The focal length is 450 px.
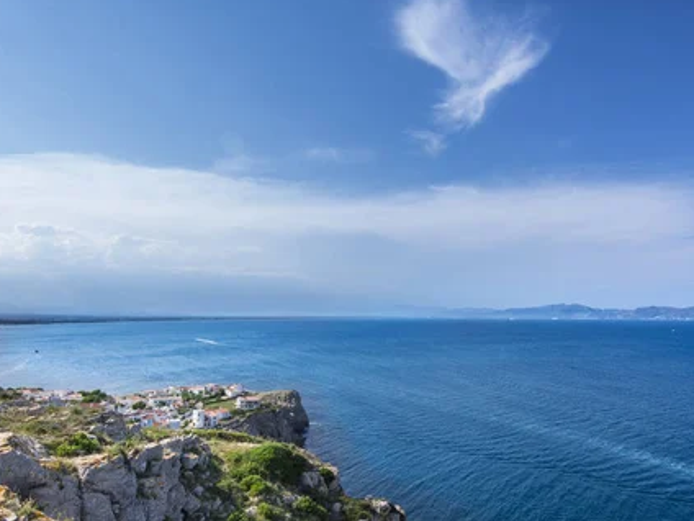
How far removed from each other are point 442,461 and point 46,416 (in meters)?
45.8

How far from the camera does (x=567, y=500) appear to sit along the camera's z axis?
4621cm

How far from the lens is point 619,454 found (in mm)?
57586

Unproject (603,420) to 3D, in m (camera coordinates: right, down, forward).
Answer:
(44.61, 28.19, 73.12)

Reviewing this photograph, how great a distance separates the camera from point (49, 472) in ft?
52.3

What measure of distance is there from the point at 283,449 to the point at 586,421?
6157cm

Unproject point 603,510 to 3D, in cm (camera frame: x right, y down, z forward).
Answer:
(2686, 2638, 4387)

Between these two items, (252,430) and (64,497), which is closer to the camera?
(64,497)

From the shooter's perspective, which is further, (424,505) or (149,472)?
(424,505)

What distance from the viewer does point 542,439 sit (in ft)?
213

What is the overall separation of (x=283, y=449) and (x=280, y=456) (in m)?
0.63

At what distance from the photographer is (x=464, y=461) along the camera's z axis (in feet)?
191

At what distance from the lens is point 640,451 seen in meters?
58.3

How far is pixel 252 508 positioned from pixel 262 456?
5.70 m

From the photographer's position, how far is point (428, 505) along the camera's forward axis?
46.9 m

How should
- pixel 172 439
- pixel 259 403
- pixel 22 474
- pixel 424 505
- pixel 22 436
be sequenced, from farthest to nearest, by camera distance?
pixel 259 403
pixel 424 505
pixel 172 439
pixel 22 436
pixel 22 474

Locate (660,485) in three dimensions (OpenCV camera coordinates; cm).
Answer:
(3645, 2644, 4813)

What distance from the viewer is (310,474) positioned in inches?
1315

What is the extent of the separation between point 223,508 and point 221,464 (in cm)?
602

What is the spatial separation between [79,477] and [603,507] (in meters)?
49.3

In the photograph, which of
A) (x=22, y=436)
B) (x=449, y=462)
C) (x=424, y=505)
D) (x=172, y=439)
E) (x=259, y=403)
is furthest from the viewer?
(x=259, y=403)

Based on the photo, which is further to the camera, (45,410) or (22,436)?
(45,410)

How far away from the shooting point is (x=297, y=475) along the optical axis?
33209mm
